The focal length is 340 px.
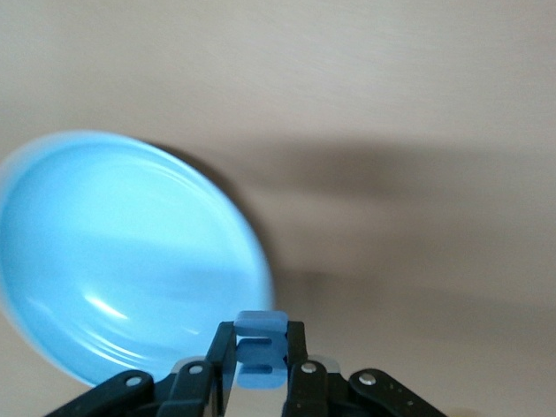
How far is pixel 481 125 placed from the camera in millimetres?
185

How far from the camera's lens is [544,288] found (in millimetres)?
205

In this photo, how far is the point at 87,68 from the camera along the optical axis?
0.700ft

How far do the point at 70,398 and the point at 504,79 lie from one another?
40.9 cm

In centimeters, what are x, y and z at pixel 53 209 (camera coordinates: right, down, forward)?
(-15.6, 0.1, 23.7)

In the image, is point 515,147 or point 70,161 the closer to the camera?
point 515,147

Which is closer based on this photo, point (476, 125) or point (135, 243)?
point (476, 125)

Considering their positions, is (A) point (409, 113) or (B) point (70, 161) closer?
(A) point (409, 113)

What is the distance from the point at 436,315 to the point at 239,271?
0.133 metres

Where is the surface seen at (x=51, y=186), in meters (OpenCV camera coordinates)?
(-0.151, -0.014, 0.229)

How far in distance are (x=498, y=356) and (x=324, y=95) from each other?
0.205 metres

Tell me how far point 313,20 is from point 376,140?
0.074m

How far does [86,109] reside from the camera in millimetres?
221

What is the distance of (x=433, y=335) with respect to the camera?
22.7 cm

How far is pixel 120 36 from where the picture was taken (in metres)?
0.204

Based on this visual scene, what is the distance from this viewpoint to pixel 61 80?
0.219 m

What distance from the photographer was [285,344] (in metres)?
0.150

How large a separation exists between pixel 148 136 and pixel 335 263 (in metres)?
0.146

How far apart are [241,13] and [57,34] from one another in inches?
4.58

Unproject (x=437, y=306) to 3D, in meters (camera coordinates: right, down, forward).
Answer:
(0.105, 0.064, 0.221)

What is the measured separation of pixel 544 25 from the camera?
0.168 meters
